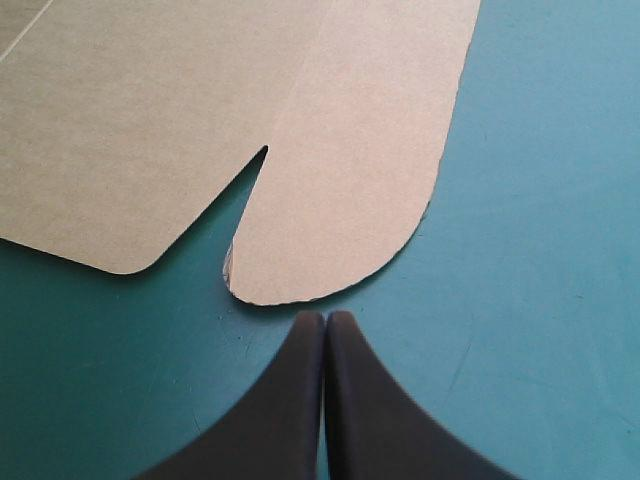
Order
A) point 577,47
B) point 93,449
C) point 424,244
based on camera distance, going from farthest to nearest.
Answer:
point 577,47, point 424,244, point 93,449

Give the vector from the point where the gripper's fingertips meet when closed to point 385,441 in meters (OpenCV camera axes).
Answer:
(0.008, -0.001, -0.054)

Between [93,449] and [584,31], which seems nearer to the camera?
[93,449]

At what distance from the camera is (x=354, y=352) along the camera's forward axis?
3.80 inches

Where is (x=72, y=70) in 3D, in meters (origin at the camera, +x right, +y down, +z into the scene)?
(-0.160, -0.095, 0.323)

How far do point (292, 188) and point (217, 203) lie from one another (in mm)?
43

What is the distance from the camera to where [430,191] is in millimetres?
285

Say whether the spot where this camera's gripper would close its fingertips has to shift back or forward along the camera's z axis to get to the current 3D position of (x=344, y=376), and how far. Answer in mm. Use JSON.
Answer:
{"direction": "back", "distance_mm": 34}

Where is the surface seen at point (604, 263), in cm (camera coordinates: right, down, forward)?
(15.1, 2.5, 26.4)

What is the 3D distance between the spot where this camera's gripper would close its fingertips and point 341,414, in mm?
43

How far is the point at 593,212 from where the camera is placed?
0.280 m

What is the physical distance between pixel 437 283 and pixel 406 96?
0.421 feet

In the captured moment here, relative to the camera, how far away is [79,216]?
0.273 metres

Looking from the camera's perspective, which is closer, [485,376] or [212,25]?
[485,376]

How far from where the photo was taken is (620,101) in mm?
320

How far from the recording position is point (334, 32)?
13.65 inches

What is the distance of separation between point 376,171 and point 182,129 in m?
0.121

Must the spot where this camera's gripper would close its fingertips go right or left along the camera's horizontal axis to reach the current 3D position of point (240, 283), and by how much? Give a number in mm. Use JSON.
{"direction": "left", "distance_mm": 42}

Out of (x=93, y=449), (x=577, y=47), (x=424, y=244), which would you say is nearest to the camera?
(x=93, y=449)

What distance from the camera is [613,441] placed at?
0.728 feet

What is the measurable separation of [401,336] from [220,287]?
0.311 feet

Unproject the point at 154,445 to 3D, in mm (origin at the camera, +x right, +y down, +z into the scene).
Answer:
(-73, 101, 220)

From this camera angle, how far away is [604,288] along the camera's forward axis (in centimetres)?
25.7

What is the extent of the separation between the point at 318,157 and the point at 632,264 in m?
0.180

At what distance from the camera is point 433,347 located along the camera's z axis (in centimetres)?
24.1

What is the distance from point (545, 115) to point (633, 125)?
54 millimetres

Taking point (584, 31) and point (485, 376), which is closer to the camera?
point (485, 376)
